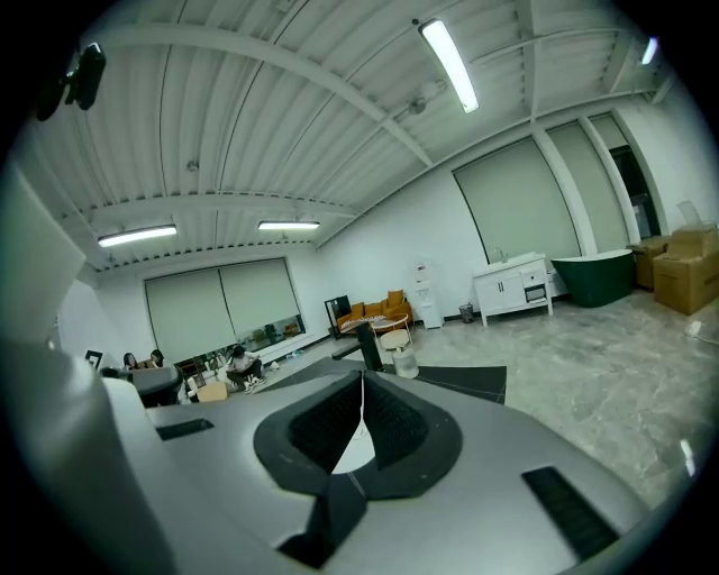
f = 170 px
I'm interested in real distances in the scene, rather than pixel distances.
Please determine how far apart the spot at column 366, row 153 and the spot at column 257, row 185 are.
1.67 m
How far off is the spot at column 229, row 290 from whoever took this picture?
3.43 m
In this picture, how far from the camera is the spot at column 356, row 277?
4.45 m
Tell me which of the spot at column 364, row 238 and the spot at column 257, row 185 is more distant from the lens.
The spot at column 364, row 238
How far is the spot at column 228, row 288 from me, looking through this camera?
3.43 m
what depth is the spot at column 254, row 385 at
2.41 m
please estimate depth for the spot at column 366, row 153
2.13 m
